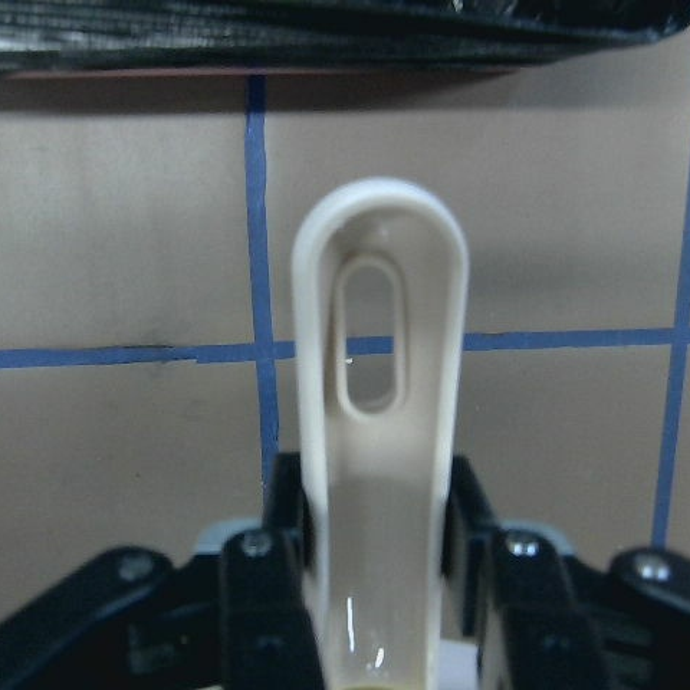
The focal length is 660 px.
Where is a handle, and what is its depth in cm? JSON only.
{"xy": [375, 456], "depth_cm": 15.8}
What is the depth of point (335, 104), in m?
0.34
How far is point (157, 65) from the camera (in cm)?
27.7
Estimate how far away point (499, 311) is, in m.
0.37
